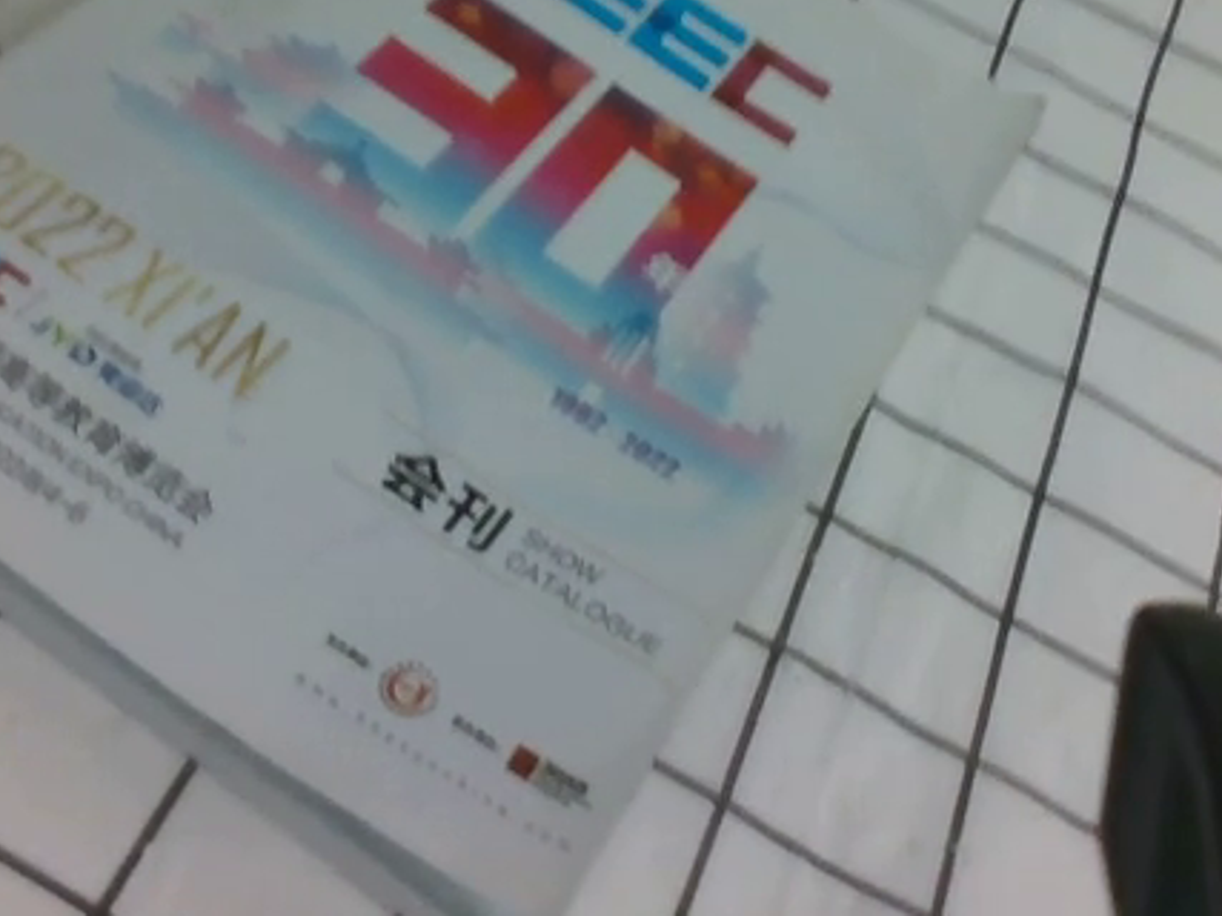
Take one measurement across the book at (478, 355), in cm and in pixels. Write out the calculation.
Physical size ≈ 21.4 cm
Opposite edges: (5, 55), (784, 549)
Size in pixels = √((784 - 5)² + (549 - 55)²) = 922 px
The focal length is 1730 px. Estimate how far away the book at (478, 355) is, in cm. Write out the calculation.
Distance = focal length × physical size / size in pixels = 1730 × 21.4 / 922 = 40.2 cm
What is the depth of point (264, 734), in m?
0.33
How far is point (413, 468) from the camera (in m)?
0.37
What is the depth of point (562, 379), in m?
0.40
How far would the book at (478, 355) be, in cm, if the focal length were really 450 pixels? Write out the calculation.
Distance = focal length × physical size / size in pixels = 450 × 21.4 / 922 = 10.4 cm
